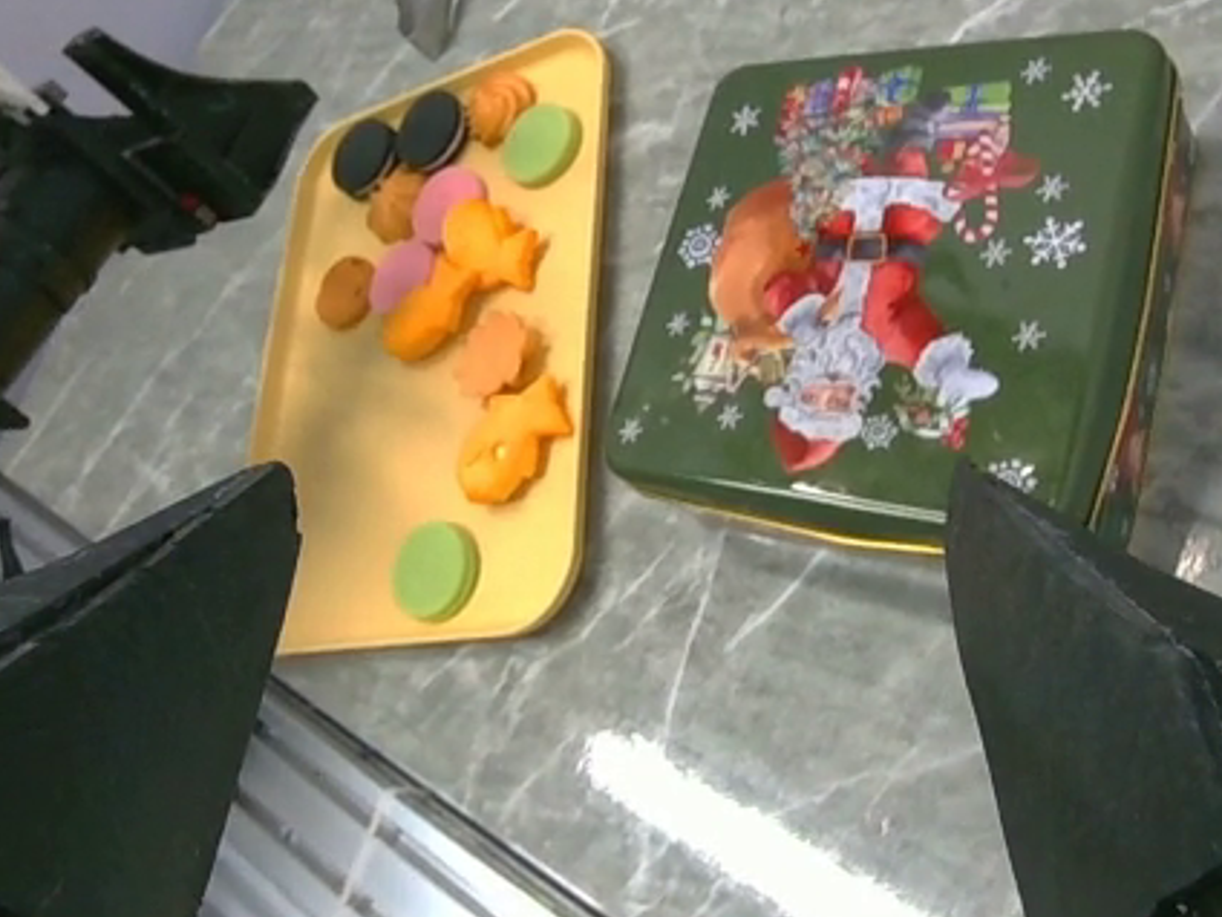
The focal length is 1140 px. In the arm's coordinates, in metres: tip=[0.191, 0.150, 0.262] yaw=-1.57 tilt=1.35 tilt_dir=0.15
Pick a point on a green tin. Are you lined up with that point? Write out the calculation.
Green tin: pixel (915, 272)
Spot straight below the gripper: (1110, 714)
Offset right in the picture ≈ -0.023 m
Offset up in the picture ≈ 0.129 m
Picture right, in the arm's axes = (cos(yaw), sin(yaw)) = (cos(-1.57), sin(-1.57)) = (0.001, -1.000)
Picture up, in the arm's axes = (-sin(yaw), cos(yaw)) = (1.000, 0.001)
Move = offset right × picture right + offset up × picture up = -0.023 × (0.001, -1.000) + 0.129 × (1.000, 0.001) = (0.129, 0.023) m
Goal = tip + move = (0.191, 0.150) + (0.129, 0.023) = (0.320, 0.173) m
Length of the move = √(0.129² + 0.023²) = 0.131 m
Lined up (within 0.02 m)? 0.131 ≥ 0.02, so no
